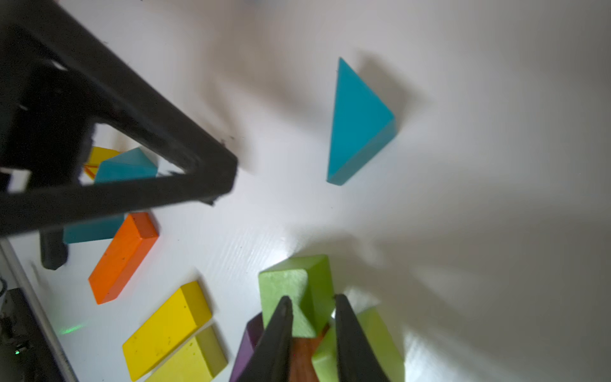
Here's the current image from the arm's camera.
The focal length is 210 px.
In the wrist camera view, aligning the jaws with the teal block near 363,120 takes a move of 1.0 inches to the right and 2.7 inches up.
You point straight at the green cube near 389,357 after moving 1.6 inches to the right and 1.1 inches down.
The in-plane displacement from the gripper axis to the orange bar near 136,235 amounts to 5.6 inches to the left and 0.9 inches down.
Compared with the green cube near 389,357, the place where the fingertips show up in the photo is higher.
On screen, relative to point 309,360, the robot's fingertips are higher.
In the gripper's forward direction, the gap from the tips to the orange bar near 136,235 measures 3.0 inches.
